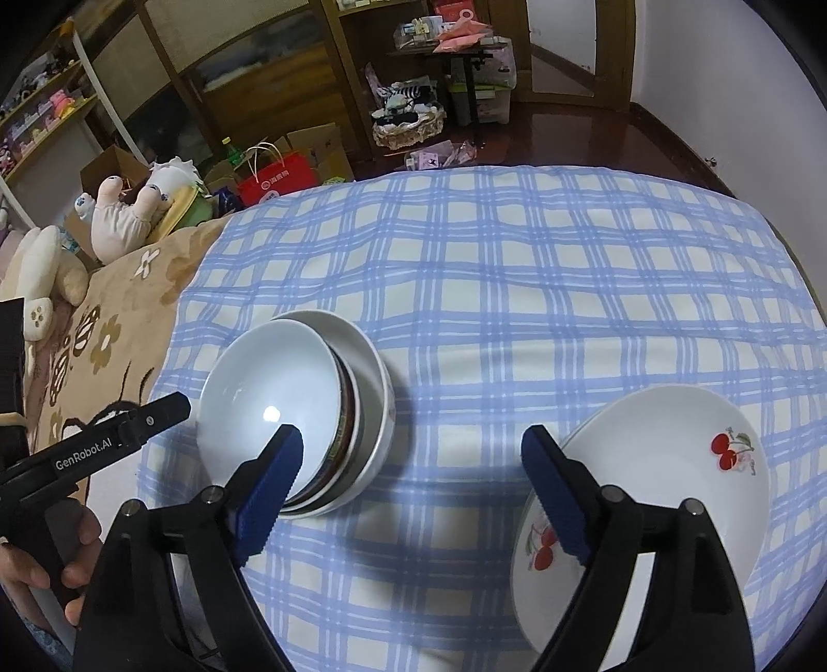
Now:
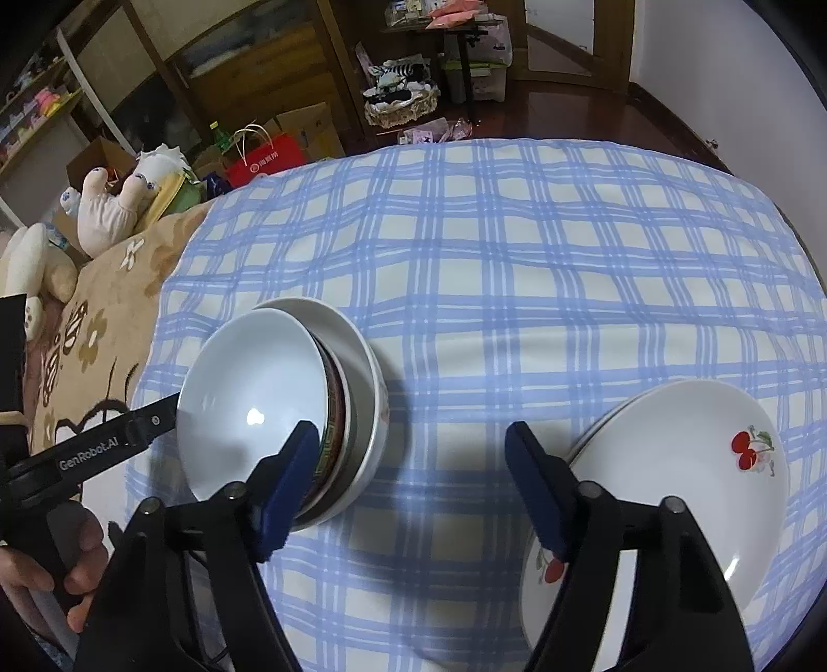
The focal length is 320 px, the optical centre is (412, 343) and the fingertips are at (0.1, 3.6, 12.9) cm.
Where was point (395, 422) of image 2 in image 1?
[400, 424]
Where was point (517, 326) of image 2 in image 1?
[511, 340]
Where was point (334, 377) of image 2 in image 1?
[346, 384]
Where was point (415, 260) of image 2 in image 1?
[420, 280]
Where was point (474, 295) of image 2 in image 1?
[473, 312]
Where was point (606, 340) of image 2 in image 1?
[590, 352]
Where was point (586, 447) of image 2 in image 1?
[568, 446]
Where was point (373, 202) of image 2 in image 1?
[383, 225]
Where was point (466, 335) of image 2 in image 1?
[466, 347]
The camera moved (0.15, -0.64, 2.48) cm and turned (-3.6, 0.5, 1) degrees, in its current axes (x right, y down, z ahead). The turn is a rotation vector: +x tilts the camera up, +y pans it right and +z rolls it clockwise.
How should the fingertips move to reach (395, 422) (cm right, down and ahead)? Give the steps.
Match in image 1: (400, 424)
Lens distortion: small
With the camera's turn undone = (400, 424) rotated by (3.6, -0.5, -1) degrees = (399, 403)
Shift in y = 403 - 422 = -19 px
Pixels from centre = 403 - 343 = 60 px
Depth = (focal length × move down - pixels from centre × move ahead) / shift = (320 × (-0.64) - 60 × 2.48) / (-19) = (-204.8 - 148.8) / (-19) = -353.6 / (-19) = 18.6 cm
Right of the camera ≈ -1.1 cm
Down from the camera ≈ 4.7 cm
From the fingertips = (right, down, depth) - fingertips = (-1.1, 4.7, 18.6) - (0.1, 3.6, 12.9) = (-1.2, 1.1, 5.7) cm
Between the fingers? no
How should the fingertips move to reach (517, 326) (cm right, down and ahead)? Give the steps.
Match in image 1: (511, 340)
Lens distortion: small
With the camera's turn undone = (511, 340) rotated by (3.6, -0.5, -1) degrees = (508, 318)
Shift in x = 508 - 517 = -9 px, too small to triangulate
Depth ≈ 18.4 cm
Right of the camera ≈ 6.3 cm
Down from the camera ≈ -1.0 cm
From the fingertips = (right, down, depth) - fingertips = (6.3, -1.0, 18.4) - (0.1, 3.6, 12.9) = (6.2, -4.6, 5.5) cm
Between the fingers? no
